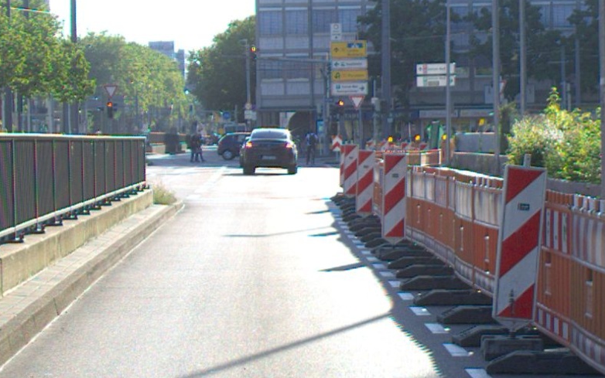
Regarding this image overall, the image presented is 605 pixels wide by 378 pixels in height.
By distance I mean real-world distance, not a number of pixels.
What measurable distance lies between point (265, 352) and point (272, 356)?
1.08ft

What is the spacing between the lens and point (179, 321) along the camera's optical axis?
67.8ft

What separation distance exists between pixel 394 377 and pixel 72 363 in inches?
86.5

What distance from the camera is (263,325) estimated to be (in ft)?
66.8

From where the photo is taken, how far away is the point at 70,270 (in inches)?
980

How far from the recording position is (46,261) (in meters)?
23.5

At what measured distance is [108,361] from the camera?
17.3m

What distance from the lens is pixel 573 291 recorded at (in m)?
17.6

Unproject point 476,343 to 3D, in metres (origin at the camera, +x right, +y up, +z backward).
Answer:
(1.23, -1.08, -18.66)

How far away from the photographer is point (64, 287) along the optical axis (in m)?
22.7

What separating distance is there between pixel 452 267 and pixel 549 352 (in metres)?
10.1

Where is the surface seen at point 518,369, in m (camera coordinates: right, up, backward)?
(1.36, -1.12, -16.66)

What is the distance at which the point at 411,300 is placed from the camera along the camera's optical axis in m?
23.6

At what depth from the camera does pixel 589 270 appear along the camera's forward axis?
17035 millimetres

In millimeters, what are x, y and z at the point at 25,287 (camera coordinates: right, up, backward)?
(-2273, -807, -21799)
